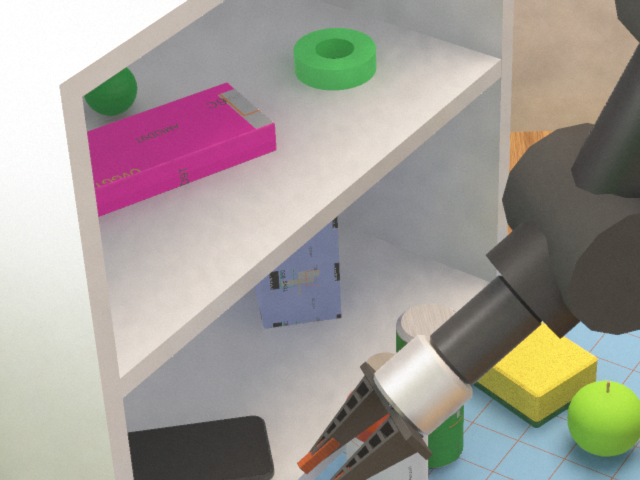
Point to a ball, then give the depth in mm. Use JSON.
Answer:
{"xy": [113, 94], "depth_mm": 1429}

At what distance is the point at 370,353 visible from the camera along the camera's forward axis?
1.572m

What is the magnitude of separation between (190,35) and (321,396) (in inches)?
12.71

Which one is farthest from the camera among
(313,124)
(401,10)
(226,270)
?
(401,10)

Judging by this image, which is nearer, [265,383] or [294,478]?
[294,478]

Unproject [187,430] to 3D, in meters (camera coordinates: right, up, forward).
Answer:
(-0.107, -0.154, 1.491)

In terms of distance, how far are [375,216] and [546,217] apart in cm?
50.1

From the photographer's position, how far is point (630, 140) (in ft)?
3.792

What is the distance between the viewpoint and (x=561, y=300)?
47.18 inches

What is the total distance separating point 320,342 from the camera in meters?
1.587

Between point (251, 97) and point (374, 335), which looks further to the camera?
point (374, 335)

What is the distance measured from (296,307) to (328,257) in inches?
2.27

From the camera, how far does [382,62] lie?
1.507m

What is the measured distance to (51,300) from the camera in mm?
1169

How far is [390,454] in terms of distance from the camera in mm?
1220

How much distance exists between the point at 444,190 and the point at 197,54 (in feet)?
0.838

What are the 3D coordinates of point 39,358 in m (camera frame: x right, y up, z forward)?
(-0.185, -0.078, 1.213)

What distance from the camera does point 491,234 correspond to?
1.614 m
